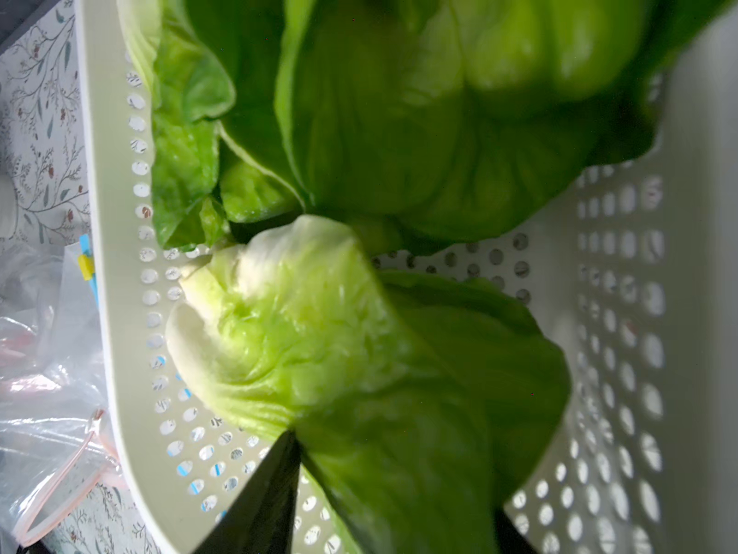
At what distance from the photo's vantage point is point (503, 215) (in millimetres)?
89

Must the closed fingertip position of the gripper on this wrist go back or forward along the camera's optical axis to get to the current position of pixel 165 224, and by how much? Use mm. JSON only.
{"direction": "forward", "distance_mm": 21}

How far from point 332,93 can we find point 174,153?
0.075 meters

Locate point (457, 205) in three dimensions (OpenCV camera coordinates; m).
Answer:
(0.026, -0.020, 0.092)

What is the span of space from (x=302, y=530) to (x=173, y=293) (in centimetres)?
14.0

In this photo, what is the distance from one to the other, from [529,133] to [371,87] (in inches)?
1.62

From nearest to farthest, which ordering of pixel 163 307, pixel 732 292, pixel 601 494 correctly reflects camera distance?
pixel 732 292 → pixel 601 494 → pixel 163 307

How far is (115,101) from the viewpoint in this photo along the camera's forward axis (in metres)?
0.168

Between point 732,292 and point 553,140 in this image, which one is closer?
point 732,292

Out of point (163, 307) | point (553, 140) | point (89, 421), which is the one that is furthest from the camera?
point (89, 421)

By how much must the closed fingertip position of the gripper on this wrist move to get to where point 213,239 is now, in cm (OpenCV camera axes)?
(-6.5, -6.4, 3.2)

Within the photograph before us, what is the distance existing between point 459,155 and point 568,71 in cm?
3.0

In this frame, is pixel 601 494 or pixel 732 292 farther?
pixel 601 494

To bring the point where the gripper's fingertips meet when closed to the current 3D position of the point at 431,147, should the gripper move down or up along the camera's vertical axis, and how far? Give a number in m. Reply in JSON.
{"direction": "up", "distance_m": 0.082}

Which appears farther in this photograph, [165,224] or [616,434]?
[165,224]

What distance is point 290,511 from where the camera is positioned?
0.086m

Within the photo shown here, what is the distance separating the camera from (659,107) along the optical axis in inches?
2.45

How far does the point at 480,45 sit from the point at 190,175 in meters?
0.101

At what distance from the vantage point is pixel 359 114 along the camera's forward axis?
0.074m

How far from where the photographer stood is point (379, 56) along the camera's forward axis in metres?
0.071

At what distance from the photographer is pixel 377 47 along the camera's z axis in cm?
7.0

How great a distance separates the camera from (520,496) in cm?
13.4

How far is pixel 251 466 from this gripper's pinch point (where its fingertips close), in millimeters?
127

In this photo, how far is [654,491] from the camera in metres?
0.074

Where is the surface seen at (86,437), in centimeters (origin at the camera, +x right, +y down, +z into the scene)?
(-20.9, 11.1, 23.1)

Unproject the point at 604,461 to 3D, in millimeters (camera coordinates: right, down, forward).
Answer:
(77, 57, 103)

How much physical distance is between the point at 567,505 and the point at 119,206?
9.71 inches
